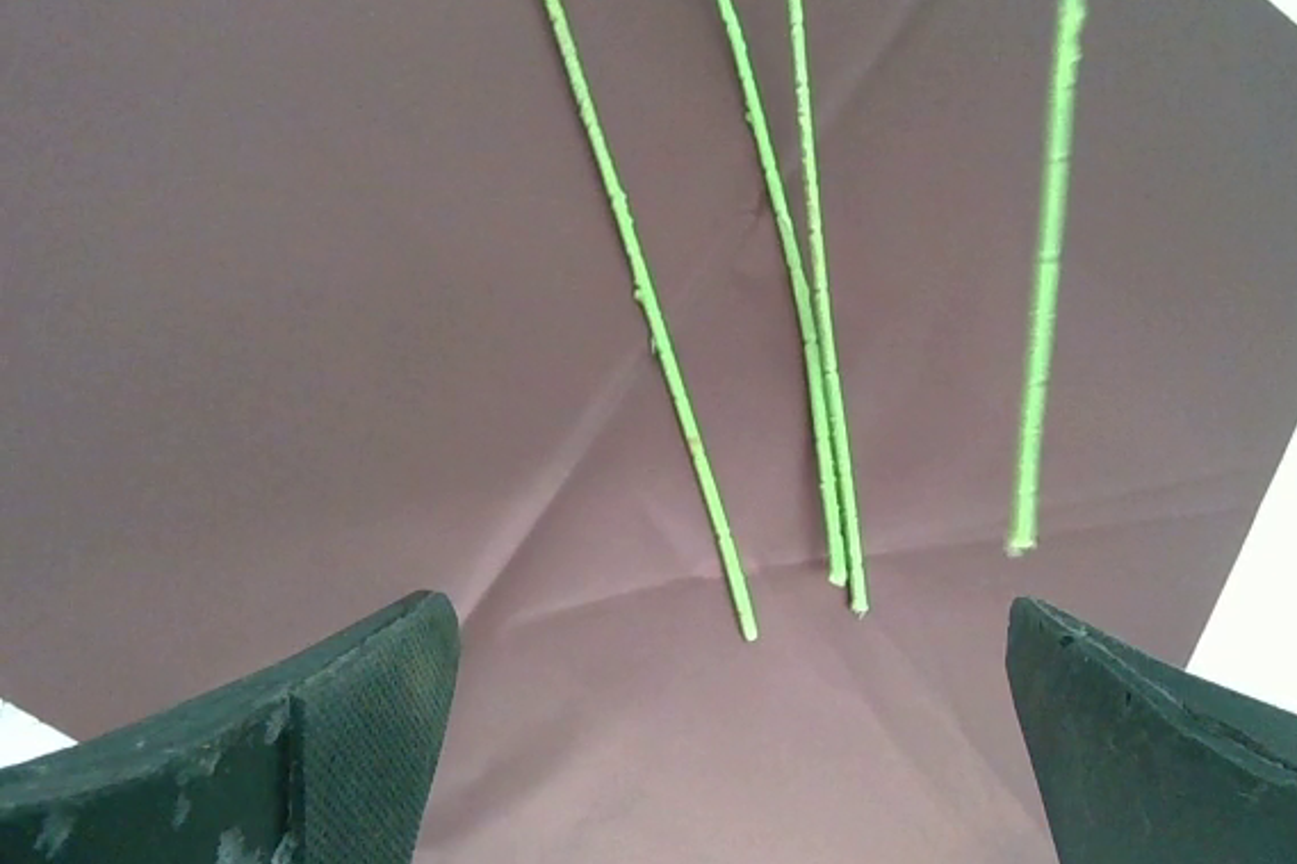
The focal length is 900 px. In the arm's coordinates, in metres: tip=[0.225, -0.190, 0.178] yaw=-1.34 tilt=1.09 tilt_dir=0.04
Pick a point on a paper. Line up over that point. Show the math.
Paper: pixel (345, 295)
Going straight down, the gripper lands at: (568, 639)
Offset right in the picture ~ -0.078 m
Offset up in the picture ~ 0.113 m
Picture right, in the arm's axes = (cos(yaw), sin(yaw)) = (cos(-1.34), sin(-1.34)) = (0.229, -0.973)
Picture up, in the arm's axes = (-sin(yaw), cos(yaw)) = (0.973, 0.229)
Move = offset right * picture right + offset up * picture up = -0.078 * (0.229, -0.973) + 0.113 * (0.973, 0.229) = (0.092, 0.102) m
New position = tip + move = (0.225, -0.190) + (0.092, 0.102) = (0.317, -0.088) m
Distance to move = sqrt(0.092**2 + 0.102**2) = 0.137 m
Lined up before the move (within 0.02 m)? 0.137 >= 0.02, so no
